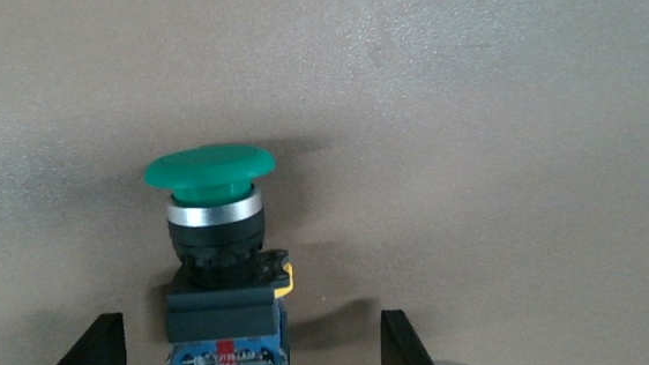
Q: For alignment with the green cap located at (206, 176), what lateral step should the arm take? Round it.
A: Left 0.01 metres
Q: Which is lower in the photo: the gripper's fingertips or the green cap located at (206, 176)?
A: The gripper's fingertips
